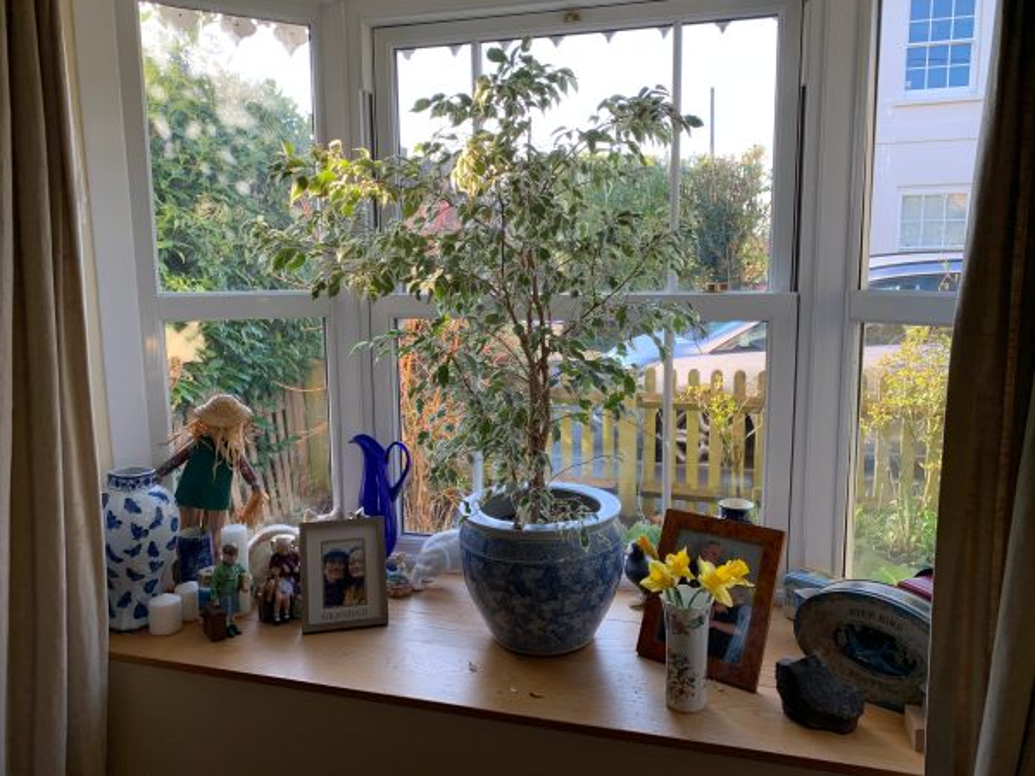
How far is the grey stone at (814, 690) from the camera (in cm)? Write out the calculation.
Edges: (775, 663), (854, 729)
Actual span ≈ 17.0 cm
Apparent span = sqrt((854 - 775)^2 + (729 - 663)^2) = 103 px
Focal length ≈ 780 px
Distance = focal length * actual span / apparent span = 780 * 17.0 / 103 = 128.7 cm
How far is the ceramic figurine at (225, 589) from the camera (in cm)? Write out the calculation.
Edges: (236, 546), (227, 635)
Actual span ≈ 18.4 cm
Apparent span = sqrt((236 - 227)^2 + (635 - 546)^2) = 89 px
Distance = focal length * actual span / apparent span = 780 * 18.4 / 89 = 161.3 cm
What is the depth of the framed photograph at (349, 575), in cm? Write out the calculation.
Edges: (343, 518), (343, 630)
Actual span ≈ 23.5 cm
Apparent span = 630 - 518 = 112 px
Distance = focal length * actual span / apparent span = 780 * 23.5 / 112 = 163.7 cm
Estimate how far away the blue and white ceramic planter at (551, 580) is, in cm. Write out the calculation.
Edges: (553, 482), (553, 656)
Actual span ≈ 31.7 cm
Apparent span = 656 - 482 = 174 px
Distance = focal length * actual span / apparent span = 780 * 31.7 / 174 = 142.1 cm
